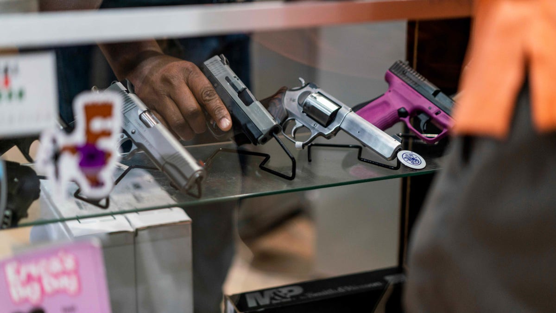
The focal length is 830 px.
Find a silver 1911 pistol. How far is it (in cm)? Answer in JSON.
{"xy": [158, 142], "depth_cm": 110.3}
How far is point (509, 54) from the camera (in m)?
0.86
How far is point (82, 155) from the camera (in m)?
0.98
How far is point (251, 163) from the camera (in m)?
1.23
